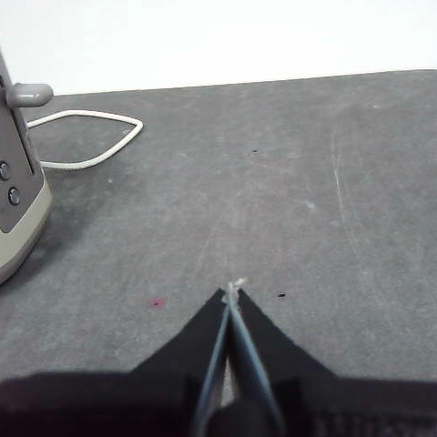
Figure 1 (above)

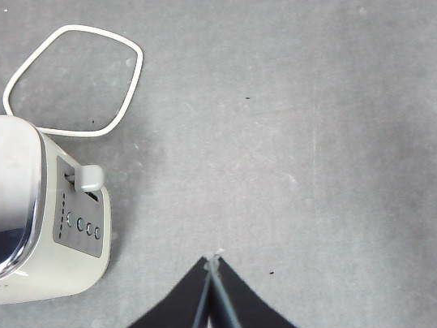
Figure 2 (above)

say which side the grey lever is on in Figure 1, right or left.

left

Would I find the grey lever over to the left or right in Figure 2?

left

